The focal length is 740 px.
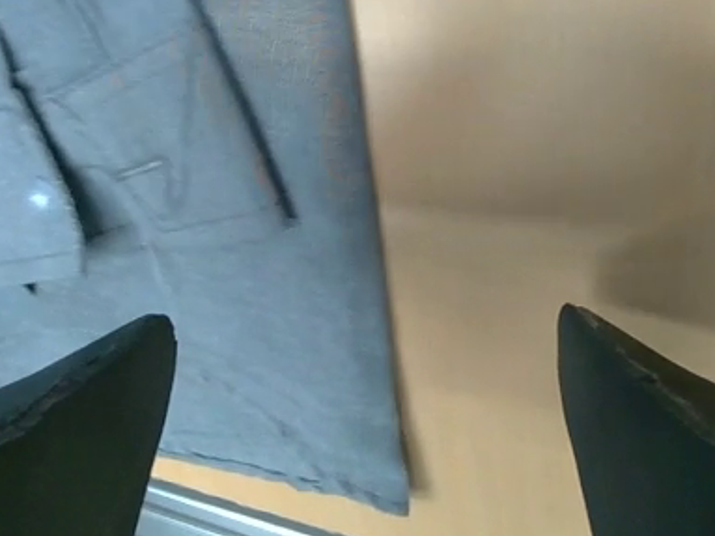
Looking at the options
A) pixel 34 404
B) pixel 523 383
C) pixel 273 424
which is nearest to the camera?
pixel 34 404

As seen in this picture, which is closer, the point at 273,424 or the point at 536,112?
the point at 536,112

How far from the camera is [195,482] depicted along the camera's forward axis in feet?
0.892

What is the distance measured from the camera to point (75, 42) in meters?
0.168

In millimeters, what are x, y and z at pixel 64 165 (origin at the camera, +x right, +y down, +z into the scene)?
(-75, -27, 192)

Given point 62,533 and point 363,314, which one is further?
point 363,314

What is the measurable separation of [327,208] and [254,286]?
0.119 ft

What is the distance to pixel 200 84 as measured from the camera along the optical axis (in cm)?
16.1

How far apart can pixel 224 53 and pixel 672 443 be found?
115mm

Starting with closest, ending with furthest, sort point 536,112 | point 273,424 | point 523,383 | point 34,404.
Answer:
point 34,404 → point 536,112 → point 523,383 → point 273,424

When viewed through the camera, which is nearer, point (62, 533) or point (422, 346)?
point (62, 533)

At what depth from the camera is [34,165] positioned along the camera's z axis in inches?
7.61

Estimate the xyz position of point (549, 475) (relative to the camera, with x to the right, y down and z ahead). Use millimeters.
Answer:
(49, 53, 190)

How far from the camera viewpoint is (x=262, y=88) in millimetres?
156

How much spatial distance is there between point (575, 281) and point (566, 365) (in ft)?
0.068

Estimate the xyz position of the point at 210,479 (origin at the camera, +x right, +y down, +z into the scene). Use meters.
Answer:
(-0.052, 0.074, 0.266)

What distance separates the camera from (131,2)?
15.7cm

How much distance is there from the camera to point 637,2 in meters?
0.117

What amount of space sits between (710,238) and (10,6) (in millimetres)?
160

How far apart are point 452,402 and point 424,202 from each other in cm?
5.8

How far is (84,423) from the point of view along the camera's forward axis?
108 millimetres

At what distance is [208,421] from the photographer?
24.1 centimetres

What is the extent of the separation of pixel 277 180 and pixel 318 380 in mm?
62
